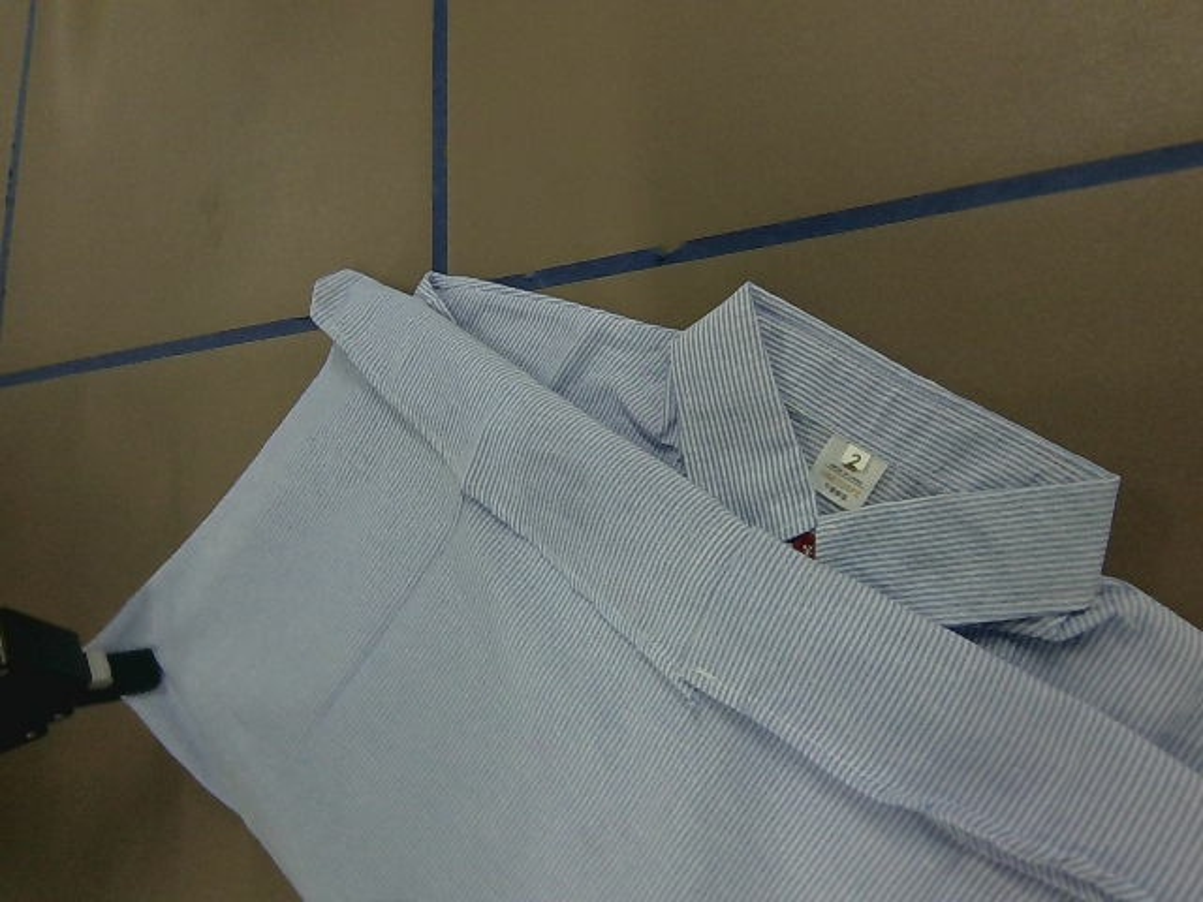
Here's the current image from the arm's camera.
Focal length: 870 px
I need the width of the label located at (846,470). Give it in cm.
2.3
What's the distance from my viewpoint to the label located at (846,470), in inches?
13.2
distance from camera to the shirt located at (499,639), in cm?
38.7
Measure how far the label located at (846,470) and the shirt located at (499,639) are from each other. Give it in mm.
168
